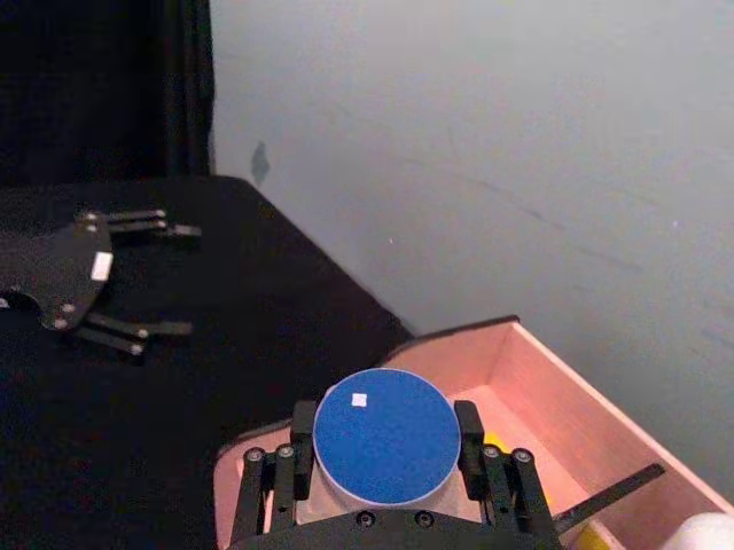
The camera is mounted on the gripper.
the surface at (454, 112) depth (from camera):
38.4 cm
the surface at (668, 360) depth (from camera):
28.2 cm
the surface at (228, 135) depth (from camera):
83.3 cm
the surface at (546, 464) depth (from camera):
26.2 cm
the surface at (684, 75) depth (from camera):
24.5 cm
